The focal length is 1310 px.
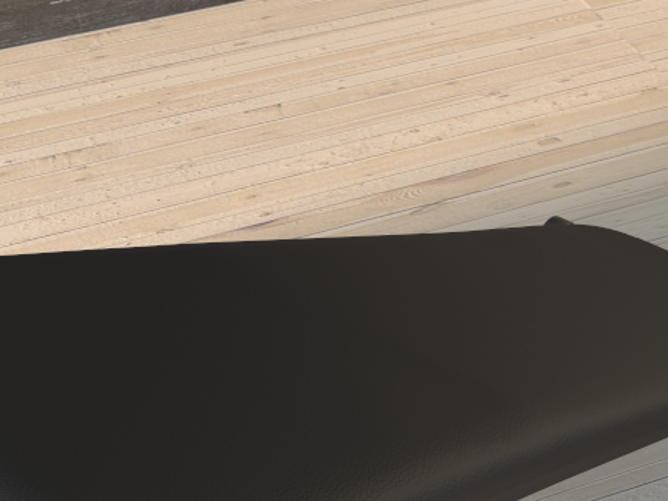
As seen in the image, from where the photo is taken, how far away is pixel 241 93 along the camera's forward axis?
2.11 metres

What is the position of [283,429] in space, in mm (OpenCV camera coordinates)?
(-27, 97, 726)

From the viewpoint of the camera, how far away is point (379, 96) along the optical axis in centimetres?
208

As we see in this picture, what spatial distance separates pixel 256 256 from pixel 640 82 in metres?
1.22

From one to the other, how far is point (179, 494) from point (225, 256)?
39cm

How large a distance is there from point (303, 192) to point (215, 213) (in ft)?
0.43

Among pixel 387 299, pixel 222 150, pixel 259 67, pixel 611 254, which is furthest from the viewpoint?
pixel 259 67

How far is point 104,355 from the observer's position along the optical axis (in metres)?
0.75

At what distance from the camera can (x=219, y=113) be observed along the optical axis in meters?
2.06

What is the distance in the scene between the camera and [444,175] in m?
1.91

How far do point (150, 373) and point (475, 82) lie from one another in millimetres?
1434

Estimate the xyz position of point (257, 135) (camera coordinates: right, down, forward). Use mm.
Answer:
(-117, -177, 2012)

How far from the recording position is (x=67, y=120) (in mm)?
2071

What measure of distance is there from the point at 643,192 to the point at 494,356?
960mm

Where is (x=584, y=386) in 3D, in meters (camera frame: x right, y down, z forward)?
(0.18, 0.10, 0.96)

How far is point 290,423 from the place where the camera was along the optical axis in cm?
74

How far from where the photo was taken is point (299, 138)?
2000 mm

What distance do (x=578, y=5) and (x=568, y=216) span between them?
2.00 ft

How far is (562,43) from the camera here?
2.18 metres

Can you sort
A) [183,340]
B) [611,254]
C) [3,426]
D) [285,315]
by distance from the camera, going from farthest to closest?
[611,254] > [285,315] > [183,340] > [3,426]

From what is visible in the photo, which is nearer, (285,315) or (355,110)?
(285,315)

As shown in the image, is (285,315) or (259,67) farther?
(259,67)
